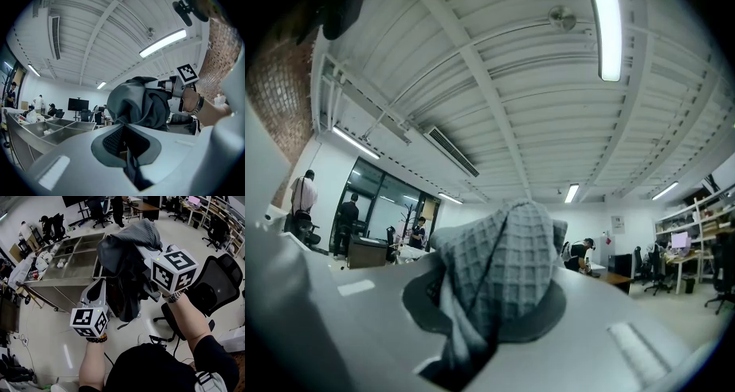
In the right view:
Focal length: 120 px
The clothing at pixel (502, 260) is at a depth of 6.8cm.
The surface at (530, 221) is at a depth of 7.8cm.
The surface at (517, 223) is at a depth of 7.6cm.
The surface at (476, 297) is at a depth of 6.7cm.
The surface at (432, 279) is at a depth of 6.9cm.
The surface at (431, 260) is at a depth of 7.5cm.
